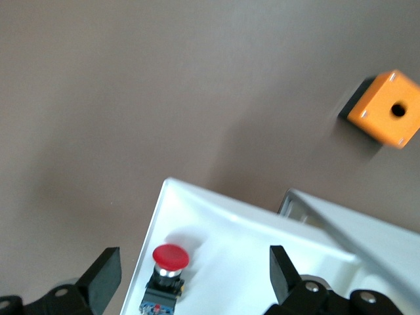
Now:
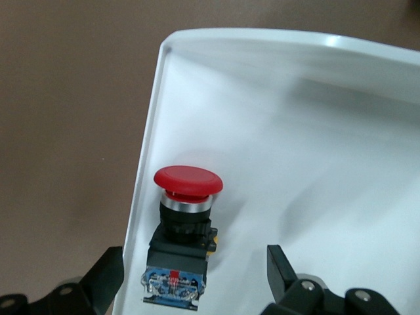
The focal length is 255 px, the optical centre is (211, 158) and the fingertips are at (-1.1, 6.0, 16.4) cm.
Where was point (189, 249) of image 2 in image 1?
[167, 294]
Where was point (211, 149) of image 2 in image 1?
[185, 233]
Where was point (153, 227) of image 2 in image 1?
[148, 277]
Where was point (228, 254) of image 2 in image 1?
[189, 294]
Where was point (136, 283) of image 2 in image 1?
[136, 309]
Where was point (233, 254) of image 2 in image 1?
[191, 293]
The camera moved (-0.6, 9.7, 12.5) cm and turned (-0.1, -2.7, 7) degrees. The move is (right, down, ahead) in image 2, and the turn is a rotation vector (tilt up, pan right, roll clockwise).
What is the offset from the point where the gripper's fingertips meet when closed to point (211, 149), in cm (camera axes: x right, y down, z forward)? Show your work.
Match in image 1: (185, 233)
Lens distortion: small
With the camera's turn undone = (185, 233) rotated by (0.1, 2.7, -7) degrees = (206, 234)
Parallax in y = 234 − 149 = 85 px
Pixels from centre = 234 − 158 = 76 px
Depth = (focal length × move down − pixels from centre × move ahead) ÷ parallax = (255 × 9.7 − 76 × 12.5) ÷ 85 = (2473.5 − 950) ÷ 85 = 1523.5 ÷ 85 = 17.9 cm
Right of the camera = (x − centre x) × depth ÷ focal length = (211 − 211) × 17.9 ÷ 255 = 0.0 cm
Down from the camera = (y − centre y) × depth ÷ focal length = (149 − 158) × 17.9 ÷ 255 = -0.6 cm
Offset = (right, down, depth) − fingertips = (0.0, -0.6, 17.9) − (-1.1, 6.0, 16.4) = (1.1, -6.6, 1.5) cm
If I closed now, would that point be between the fingertips? no
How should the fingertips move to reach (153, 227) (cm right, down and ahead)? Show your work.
Match in image 1: (148, 277)
Lens distortion: small
With the camera's turn undone = (148, 277) rotated by (0.1, 2.7, -7) degrees = (175, 281)
Parallax in y = 281 − 227 = 54 px
Pixels from centre = 281 − 158 = 123 px
Depth = (focal length × move down − pixels from centre × move ahead) ÷ parallax = (255 × 9.7 − 123 × 12.5) ÷ 54 = (2473.5 − 1537.5) ÷ 54 = 936 ÷ 54 = 17.3 cm
Right of the camera = (x − centre x) × depth ÷ focal length = (153 − 211) × 17.3 ÷ 255 = -3.9 cm
Down from the camera = (y − centre y) × depth ÷ focal length = (227 − 158) × 17.3 ÷ 255 = 4.7 cm
Offset = (right, down, depth) − fingertips = (-3.9, 4.7, 17.3) − (-1.1, 6.0, 16.4) = (-2.8, -1.3, 0.9) cm
If I closed now, would that point be between the fingertips? maybe
